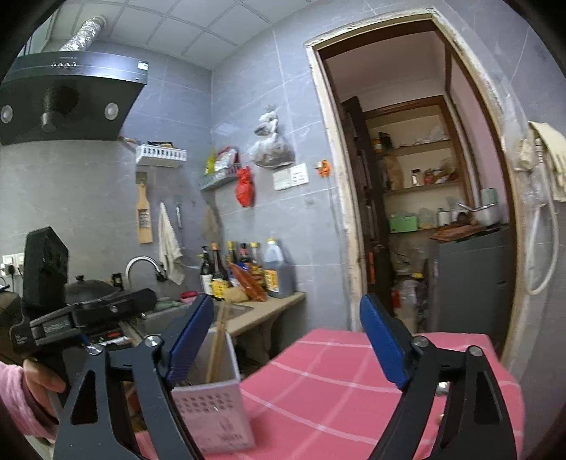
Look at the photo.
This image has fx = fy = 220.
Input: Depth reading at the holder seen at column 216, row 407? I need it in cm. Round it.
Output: 18
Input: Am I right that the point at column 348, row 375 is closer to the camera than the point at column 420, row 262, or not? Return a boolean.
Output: True
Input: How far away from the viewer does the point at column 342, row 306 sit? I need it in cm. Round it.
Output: 84
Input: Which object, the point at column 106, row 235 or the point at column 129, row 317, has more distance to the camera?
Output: point at column 106, row 235
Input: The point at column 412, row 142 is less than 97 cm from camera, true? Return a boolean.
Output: False
